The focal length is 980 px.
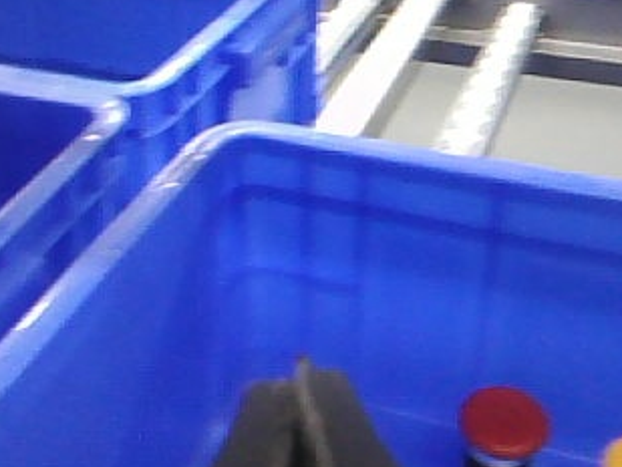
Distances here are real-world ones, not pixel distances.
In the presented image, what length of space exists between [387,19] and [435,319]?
24.39 inches

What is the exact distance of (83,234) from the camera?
43.2 centimetres

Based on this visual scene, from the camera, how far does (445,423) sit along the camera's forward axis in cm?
47.7

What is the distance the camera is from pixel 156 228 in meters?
0.377

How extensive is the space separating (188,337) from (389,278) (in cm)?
9.4

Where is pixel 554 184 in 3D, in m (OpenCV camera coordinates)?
(0.097, -0.020, 0.395)

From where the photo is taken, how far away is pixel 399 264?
1.443 ft

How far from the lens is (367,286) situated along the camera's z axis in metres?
0.453

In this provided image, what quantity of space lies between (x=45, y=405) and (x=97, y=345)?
0.033 meters

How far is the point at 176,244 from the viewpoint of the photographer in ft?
1.310

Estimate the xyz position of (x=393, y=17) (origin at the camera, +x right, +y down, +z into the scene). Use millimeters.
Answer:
(80, -209, 942)

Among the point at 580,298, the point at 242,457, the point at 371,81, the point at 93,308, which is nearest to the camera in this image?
the point at 242,457

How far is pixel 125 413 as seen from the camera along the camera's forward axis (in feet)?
1.250

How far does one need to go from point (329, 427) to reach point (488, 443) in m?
0.306

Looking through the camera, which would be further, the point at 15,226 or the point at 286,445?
the point at 15,226

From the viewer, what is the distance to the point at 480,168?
1.331 feet

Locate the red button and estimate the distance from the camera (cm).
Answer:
[504,425], 39.7 cm

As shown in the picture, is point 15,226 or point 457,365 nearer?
point 15,226
